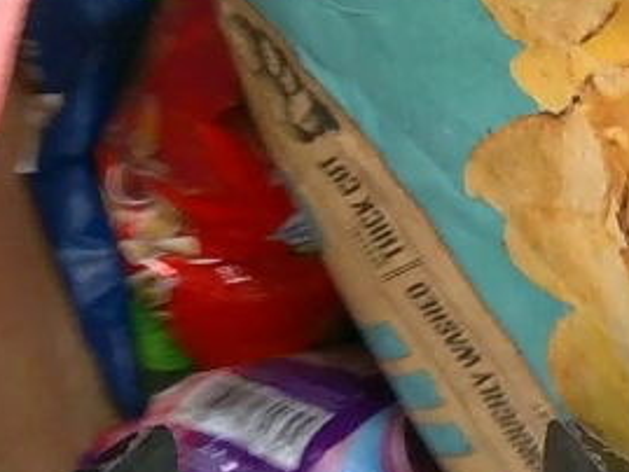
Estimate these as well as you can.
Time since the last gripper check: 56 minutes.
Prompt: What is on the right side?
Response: It is a bag of potato chips.

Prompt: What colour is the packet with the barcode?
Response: The packet with the barcode is mostly purple.

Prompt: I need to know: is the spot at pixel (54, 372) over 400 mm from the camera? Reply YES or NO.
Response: NO.

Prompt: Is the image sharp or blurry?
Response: Blurry

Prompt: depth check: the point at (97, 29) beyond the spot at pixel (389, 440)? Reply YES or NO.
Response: YES.

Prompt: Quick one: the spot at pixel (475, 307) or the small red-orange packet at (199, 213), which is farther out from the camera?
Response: The small red-orange packet at (199, 213) is further away.

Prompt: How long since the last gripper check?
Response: The last gripper check was 56 minutes ago.

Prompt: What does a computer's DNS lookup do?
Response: Turns domain names into IP addresses

